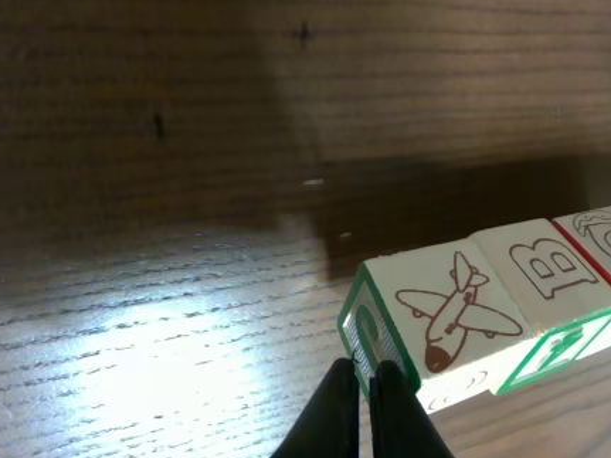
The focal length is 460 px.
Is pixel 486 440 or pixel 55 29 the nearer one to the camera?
pixel 55 29

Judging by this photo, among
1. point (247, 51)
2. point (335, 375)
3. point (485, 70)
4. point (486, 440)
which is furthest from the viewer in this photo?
point (486, 440)

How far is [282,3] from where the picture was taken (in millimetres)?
104

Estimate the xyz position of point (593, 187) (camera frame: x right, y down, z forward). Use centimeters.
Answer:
(10.5, -1.5, 15.4)

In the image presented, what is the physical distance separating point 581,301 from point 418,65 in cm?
7.1

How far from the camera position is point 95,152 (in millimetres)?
102

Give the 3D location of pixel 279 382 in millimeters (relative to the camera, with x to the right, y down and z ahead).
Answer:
(-7, 44, 134)

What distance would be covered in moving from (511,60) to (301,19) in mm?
65

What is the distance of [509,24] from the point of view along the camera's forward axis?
0.406 ft

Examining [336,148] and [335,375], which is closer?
[335,375]

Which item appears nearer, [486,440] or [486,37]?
[486,37]

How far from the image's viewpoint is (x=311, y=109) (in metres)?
0.11

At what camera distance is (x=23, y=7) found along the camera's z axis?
0.298 feet

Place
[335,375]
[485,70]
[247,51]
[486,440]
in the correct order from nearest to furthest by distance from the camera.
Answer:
[335,375], [247,51], [485,70], [486,440]

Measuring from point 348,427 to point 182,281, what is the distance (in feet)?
0.20

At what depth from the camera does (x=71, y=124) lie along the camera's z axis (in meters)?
0.10

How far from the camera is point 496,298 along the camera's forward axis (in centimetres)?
9.4

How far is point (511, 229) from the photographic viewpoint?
4.32 inches

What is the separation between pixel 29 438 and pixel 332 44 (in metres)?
0.12

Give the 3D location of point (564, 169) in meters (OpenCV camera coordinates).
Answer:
(0.089, -0.020, 0.147)

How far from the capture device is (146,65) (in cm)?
10.0

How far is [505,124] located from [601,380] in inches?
5.46

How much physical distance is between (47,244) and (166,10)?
0.180 feet
